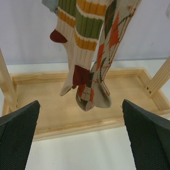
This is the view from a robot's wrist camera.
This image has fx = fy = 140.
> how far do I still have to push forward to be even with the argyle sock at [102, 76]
7.9 centimeters
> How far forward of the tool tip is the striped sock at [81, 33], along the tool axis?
13.4 centimeters
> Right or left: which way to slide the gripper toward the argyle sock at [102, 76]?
right
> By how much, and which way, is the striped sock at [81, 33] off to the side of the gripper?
right: 0.2 centimeters
